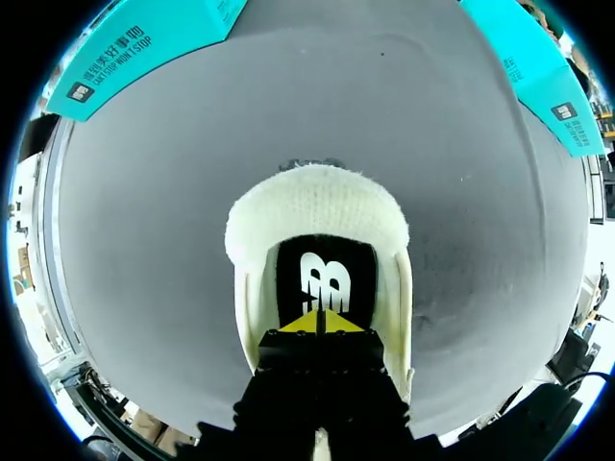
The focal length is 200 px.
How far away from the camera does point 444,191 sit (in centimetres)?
15.2

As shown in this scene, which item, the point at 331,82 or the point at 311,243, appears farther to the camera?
the point at 331,82

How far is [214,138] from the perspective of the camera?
14.0 centimetres

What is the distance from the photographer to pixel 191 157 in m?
0.141

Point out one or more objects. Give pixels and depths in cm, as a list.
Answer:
- white heel collar [317,206]: 6.4 cm
- black insole [326,274]: 10.8 cm

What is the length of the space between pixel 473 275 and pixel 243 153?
0.244 meters

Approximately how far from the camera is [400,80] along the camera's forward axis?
0.139 m

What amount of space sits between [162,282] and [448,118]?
0.327m

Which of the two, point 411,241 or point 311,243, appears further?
point 411,241

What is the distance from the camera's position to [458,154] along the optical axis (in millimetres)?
149

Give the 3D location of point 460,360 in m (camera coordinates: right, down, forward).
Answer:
(0.178, 0.160, 0.177)

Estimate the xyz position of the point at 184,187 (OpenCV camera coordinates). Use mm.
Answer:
(-121, -43, 144)

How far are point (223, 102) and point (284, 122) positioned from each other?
0.066 metres

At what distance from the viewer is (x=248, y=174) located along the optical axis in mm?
145

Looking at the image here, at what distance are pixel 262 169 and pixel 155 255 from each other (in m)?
0.140

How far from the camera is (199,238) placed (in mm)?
149

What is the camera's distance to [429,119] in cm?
14.4
